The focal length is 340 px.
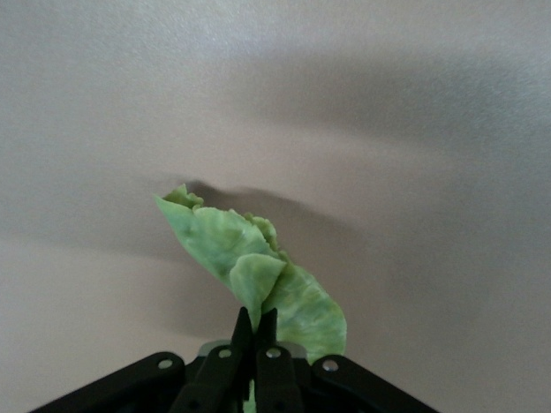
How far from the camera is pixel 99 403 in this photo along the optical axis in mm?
93

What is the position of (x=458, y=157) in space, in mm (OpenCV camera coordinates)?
(95, -25, 176)

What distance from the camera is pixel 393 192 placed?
0.610 ft

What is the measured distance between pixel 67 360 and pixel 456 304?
0.925 ft

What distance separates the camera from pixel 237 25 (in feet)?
0.524

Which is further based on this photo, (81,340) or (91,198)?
(81,340)

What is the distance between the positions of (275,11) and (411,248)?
14.5 centimetres

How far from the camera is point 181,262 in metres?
0.215

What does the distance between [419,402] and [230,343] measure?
6.6 centimetres

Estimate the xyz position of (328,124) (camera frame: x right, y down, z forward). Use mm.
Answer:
(27, -42, 175)

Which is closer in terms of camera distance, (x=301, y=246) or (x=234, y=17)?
(x=234, y=17)

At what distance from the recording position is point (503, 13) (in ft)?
0.490

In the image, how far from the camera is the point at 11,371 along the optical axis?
10.57 inches

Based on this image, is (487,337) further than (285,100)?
Yes

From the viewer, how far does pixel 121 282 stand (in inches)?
8.87

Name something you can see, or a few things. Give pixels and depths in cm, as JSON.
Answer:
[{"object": "lettuce", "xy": [233, 248], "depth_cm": 16.3}]

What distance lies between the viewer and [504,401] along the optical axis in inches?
9.49

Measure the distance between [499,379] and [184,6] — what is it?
0.300m
